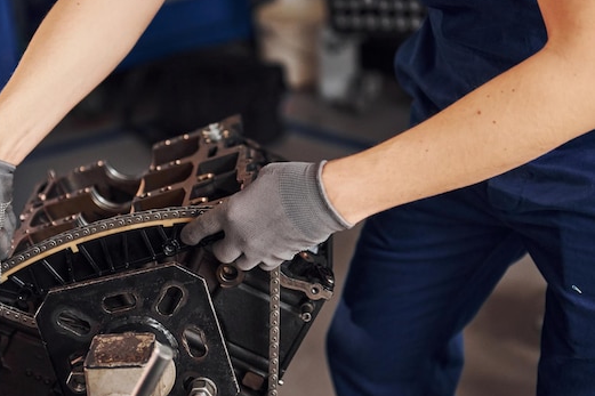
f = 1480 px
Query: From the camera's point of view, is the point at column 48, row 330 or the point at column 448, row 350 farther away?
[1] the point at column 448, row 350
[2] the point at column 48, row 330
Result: [1] the point at column 448, row 350
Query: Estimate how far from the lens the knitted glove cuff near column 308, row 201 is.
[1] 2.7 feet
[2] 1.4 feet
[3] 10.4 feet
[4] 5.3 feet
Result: [4] 5.3 feet
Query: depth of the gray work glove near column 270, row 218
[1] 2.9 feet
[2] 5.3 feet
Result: [2] 5.3 feet
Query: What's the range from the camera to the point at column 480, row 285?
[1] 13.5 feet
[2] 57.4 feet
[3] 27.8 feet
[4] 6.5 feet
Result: [4] 6.5 feet
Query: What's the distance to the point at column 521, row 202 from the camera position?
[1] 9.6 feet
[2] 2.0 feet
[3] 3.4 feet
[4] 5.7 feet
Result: [4] 5.7 feet
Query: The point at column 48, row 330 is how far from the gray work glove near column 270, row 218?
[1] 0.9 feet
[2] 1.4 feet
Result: [1] 0.9 feet
